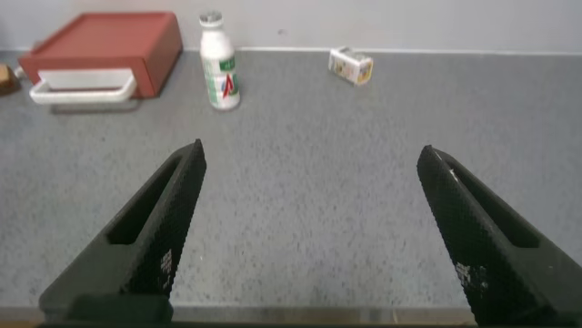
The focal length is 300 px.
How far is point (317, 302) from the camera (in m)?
0.274
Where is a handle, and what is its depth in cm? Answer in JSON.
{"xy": [67, 78], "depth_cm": 48.0}
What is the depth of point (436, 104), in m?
0.510
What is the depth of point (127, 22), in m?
0.585
